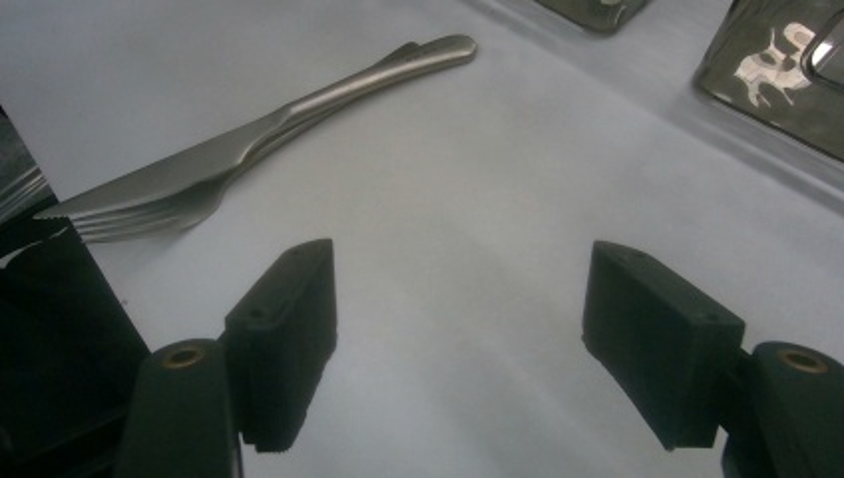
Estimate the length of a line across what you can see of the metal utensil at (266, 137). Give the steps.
True size ≈ 20.6 cm
Endpoints: (96, 212), (475, 46)
Size in pixels = √((475 − 96)² + (212 − 46)²) = 414 px
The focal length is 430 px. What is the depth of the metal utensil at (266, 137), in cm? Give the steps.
Depth = focal length × true size ÷ size in pixels = 430 × 20.6 ÷ 414 = 21.4 cm
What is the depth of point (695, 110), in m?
0.201
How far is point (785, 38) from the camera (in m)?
0.162
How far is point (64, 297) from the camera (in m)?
0.245
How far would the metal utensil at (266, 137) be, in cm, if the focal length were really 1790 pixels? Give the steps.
Depth = focal length × true size ÷ size in pixels = 1790 × 20.6 ÷ 414 = 89.1 cm
